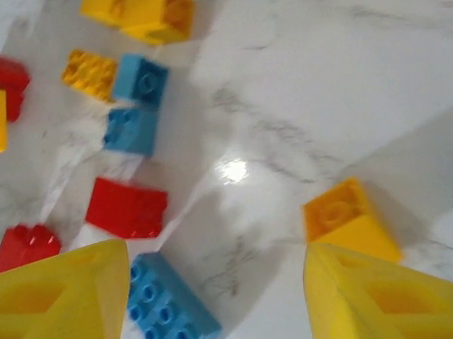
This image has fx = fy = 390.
- How far does the arm still need to advance before the fingertips are even with the yellow lego seen at (348, 219)?
- 0.063 m
- How far does the arm still need to advance before the fingertips are even with the blue lego seen at (166, 303)?
- 0.082 m
- Calculate the end-effector-frame translation, excluding approach, that aligns the gripper with the blue lego seen at (166, 303).
- 0.029 m to the left, 0.117 m down
- In this wrist-cam shot, is the yellow lego seen at (348, 219) on the left or the right side of the fingers?
- right
